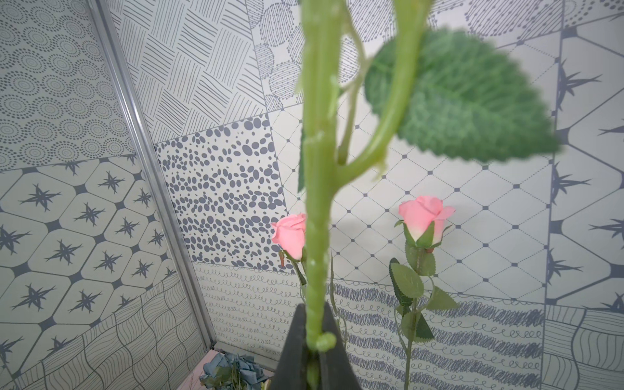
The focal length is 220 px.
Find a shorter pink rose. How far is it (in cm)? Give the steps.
Location: (421, 212)
Edges: (413, 238), (432, 196)
Span in the image = √((432 − 413)² + (238 − 196)²) = 46 px
Actual span ≈ 5.0 cm
Distance from the camera = focal length × actual span / span in the image = 220 × 5.0 / 46 = 23.9 cm
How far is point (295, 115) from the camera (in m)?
0.41
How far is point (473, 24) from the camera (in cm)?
27.5
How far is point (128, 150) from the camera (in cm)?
56.7
